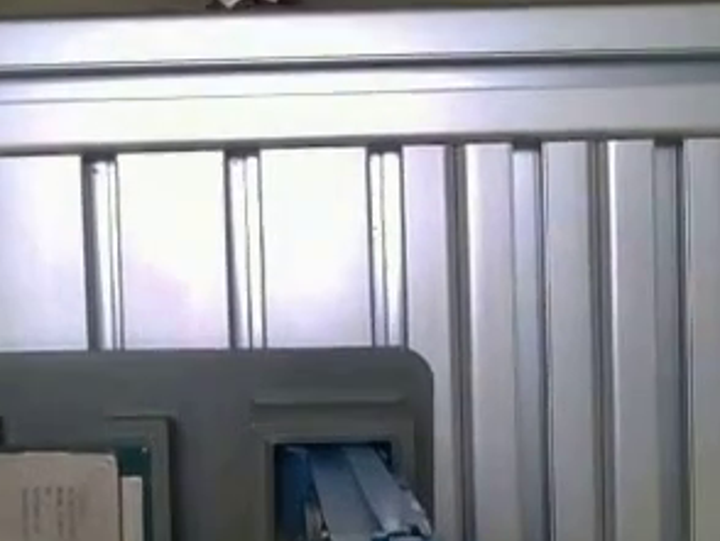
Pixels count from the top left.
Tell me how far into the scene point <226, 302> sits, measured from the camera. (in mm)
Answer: 266 mm.
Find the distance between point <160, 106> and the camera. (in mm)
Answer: 267 mm.
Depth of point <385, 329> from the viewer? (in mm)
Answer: 268 mm.
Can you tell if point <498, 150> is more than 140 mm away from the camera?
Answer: Yep.
